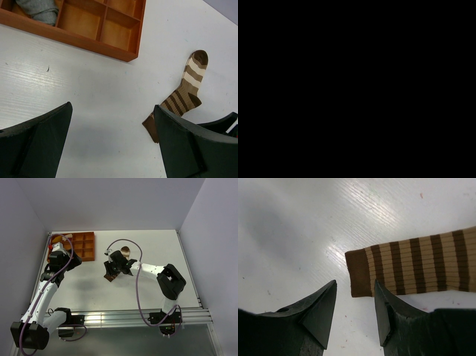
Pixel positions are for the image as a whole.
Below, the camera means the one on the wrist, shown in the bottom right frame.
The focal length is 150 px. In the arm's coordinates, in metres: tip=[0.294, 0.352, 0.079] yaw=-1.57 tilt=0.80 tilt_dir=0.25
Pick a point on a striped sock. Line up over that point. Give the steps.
Striped sock: at (416, 265)
Where the gripper would land: (368, 274)
Offset right in the picture ≈ 0.065 m
Offset up in the picture ≈ 0.015 m
Picture right, in the arm's axes = (cos(yaw), sin(yaw)) = (cos(-1.57), sin(-1.57)) = (0.001, -1.000)
Picture up, in the arm's axes = (-sin(yaw), cos(yaw)) = (1.000, 0.001)
Move = offset right × picture right + offset up × picture up = 0.065 × (0.001, -1.000) + 0.015 × (1.000, 0.001) = (0.015, -0.065) m
New position = tip + move = (0.294, 0.352) + (0.015, -0.065) = (0.309, 0.287) m
Length of the move = √(0.015² + (-0.065)²) = 0.067 m
Lined up to begin with (within 0.02 m)? 0.067 ≥ 0.02, so no
